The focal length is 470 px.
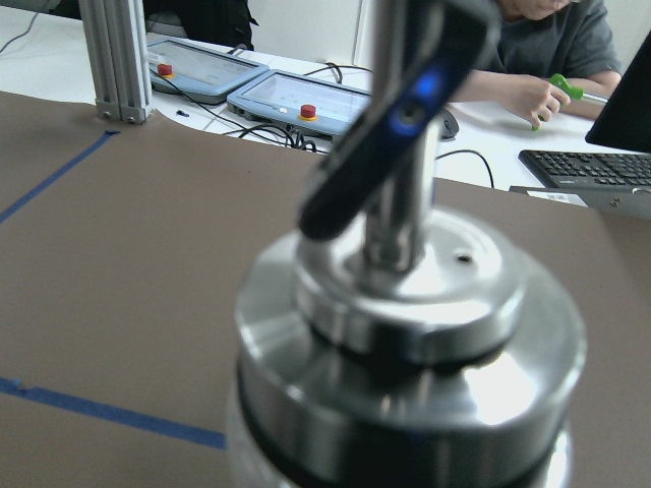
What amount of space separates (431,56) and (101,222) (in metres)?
0.42

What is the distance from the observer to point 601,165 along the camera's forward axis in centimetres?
89.1

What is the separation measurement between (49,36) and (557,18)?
122.4 cm

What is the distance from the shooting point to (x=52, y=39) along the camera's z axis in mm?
1128

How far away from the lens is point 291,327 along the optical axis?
0.469ft

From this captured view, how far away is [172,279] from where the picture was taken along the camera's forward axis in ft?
1.32

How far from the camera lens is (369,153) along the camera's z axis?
0.11 meters

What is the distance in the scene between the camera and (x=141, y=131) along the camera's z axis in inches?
23.37

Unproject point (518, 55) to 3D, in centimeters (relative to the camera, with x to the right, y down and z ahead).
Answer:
(47.6, -46.6, 116.9)

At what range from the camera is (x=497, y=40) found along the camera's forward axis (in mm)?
1141

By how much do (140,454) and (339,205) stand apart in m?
0.24

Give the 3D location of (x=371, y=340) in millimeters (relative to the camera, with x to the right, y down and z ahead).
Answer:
(12, 26, 127)

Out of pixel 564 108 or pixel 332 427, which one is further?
pixel 564 108

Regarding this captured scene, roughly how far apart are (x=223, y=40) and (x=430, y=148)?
1.43 metres

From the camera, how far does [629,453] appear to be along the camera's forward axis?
0.32 m

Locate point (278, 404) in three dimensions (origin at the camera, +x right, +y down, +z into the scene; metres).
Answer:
(-0.014, 0.046, 0.133)

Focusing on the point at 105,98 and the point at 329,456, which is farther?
the point at 105,98

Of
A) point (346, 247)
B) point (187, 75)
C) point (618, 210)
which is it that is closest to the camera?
point (346, 247)

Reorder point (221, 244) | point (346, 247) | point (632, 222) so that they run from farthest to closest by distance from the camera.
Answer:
1. point (632, 222)
2. point (221, 244)
3. point (346, 247)

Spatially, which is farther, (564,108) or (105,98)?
(564,108)

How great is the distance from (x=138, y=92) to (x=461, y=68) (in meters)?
0.56

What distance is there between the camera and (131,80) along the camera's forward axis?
22.38 inches

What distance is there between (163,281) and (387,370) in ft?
1.02
